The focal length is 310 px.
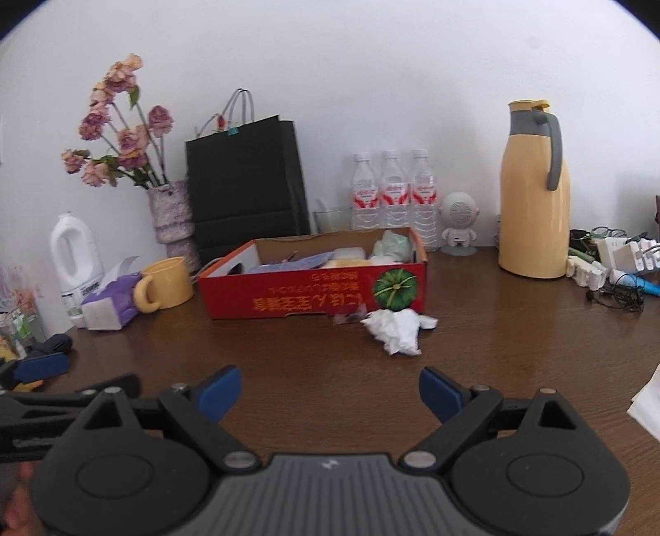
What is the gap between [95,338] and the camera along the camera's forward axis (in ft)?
1.476

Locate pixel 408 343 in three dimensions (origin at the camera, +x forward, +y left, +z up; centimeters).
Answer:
(32.1, -8.3, -4.9)

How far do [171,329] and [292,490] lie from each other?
477 millimetres

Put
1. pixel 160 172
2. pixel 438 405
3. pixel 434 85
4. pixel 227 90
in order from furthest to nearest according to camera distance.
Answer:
1. pixel 160 172
2. pixel 227 90
3. pixel 434 85
4. pixel 438 405

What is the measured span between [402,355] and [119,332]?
487 millimetres

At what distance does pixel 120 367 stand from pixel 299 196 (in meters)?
0.503

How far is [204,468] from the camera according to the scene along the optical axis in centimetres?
5.0

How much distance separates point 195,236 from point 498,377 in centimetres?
73.1

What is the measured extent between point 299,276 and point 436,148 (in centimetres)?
46.1

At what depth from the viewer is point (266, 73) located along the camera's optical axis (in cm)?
59.0

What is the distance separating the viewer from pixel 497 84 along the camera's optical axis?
505 mm

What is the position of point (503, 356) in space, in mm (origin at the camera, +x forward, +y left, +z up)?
(292, -186, -64)

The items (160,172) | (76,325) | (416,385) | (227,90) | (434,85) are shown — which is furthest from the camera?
(160,172)

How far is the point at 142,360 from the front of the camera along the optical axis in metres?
0.371

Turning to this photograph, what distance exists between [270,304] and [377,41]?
63.5cm

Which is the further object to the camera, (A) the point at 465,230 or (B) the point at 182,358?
(A) the point at 465,230

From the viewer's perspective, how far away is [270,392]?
0.962 feet

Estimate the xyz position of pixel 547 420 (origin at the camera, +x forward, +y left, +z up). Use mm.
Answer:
(71, -66, -38)

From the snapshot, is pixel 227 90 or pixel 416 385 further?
pixel 227 90

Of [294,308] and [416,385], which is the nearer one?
[416,385]

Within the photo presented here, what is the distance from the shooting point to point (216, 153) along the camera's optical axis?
0.596 metres

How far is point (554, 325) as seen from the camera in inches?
12.65

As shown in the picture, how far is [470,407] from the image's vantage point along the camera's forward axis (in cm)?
7.6
